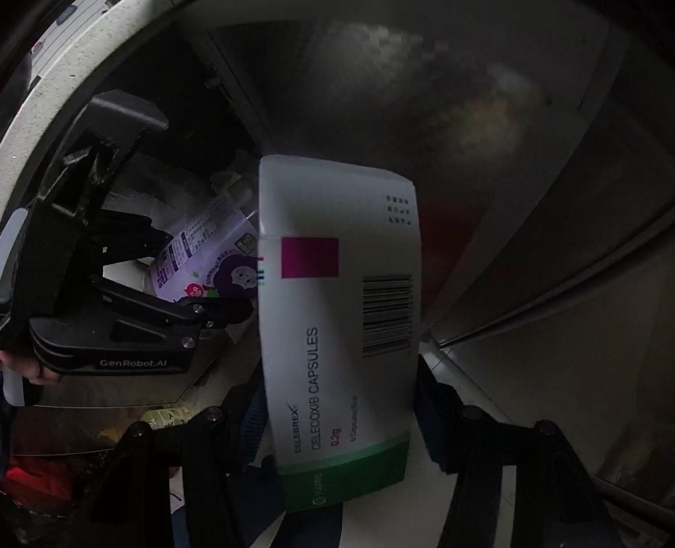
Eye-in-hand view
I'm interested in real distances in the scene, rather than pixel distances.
- range the spot at pixel (538, 429) to the spot at pixel (223, 453): 4 in
- range the spot at pixel (267, 177) to the spot at pixel (136, 179): 19 in
- range the spot at pixel (386, 481) to the spot at pixel (373, 379): 2 in
- the spot at pixel (373, 379) depth from viewpoint: 3 in
- the spot at pixel (223, 453) compared to the spot at pixel (136, 179), nearer: the spot at pixel (223, 453)
